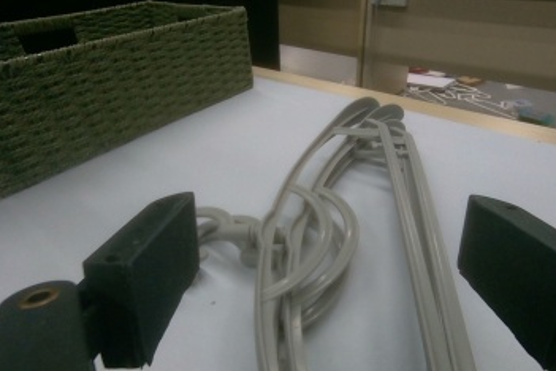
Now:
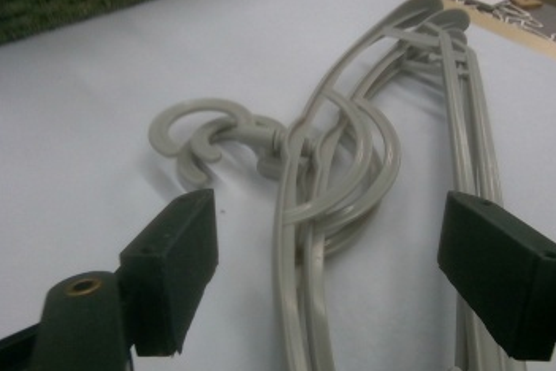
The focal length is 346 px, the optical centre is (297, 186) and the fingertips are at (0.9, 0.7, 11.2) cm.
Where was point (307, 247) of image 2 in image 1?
[285, 319]
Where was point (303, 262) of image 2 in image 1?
[284, 335]
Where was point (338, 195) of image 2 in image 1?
[310, 266]
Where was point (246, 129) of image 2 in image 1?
[226, 228]
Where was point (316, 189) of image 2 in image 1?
[289, 267]
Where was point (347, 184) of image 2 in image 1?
[315, 259]
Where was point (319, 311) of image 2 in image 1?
out of view
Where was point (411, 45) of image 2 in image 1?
[358, 137]
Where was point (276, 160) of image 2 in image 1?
[254, 250]
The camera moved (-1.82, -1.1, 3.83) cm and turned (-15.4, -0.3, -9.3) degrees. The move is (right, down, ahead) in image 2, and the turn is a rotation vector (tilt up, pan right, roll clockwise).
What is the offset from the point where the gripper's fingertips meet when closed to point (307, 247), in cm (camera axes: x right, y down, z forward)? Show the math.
Match in image 1: (285, 319)
Lens distortion: small
With the camera's turn undone = (285, 319) rotated by (15.4, 0.3, 9.3) degrees = (275, 217)
Shift in x = 275 - 307 = -32 px
Pixels from centre = 275 - 297 = -22 px
Depth = (focal length * move right - pixels from centre * move ahead) / shift = (346 * (-1.82) - (-22) * 3.83) / (-32) = (-629.72 - (-84.26)) / (-32) = -545.46 / (-32) = 17.0 cm
Right of the camera = (x - centre x) * depth / focal length = (307 - 297) * 17.0 / 346 = 0.5 cm
Down from the camera = (y - centre y) * depth / focal length = (247 - 186) * 17.0 / 346 = 3.0 cm
From the fingertips = (right, down, depth) - fingertips = (0.5, 3.0, 17.0) - (0.9, 0.7, 11.2) = (-0.4, 2.3, 5.8) cm
Would the fingertips close on that exact spot? no
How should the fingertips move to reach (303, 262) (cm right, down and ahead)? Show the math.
Match in image 1: (284, 335)
Lens distortion: small
With the camera's turn undone = (284, 335) rotated by (15.4, 0.3, 9.3) degrees = (272, 231)
Shift in x = 272 - 303 = -31 px
Pixels from centre = 272 - 297 = -25 px
Depth = (focal length * move right - pixels from centre * move ahead) / shift = (346 * (-1.82) - (-25) * 3.83) / (-31) = (-629.72 - (-95.75)) / (-31) = -533.97 / (-31) = 17.2 cm
Right of the camera = (x - centre x) * depth / focal length = (303 - 297) * 17.2 / 346 = 0.3 cm
Down from the camera = (y - centre y) * depth / focal length = (262 - 186) * 17.2 / 346 = 3.8 cm
From the fingertips = (right, down, depth) - fingertips = (0.3, 3.8, 17.2) - (0.9, 0.7, 11.2) = (-0.6, 3.1, 6.0) cm
Would the fingertips close on that exact spot? no
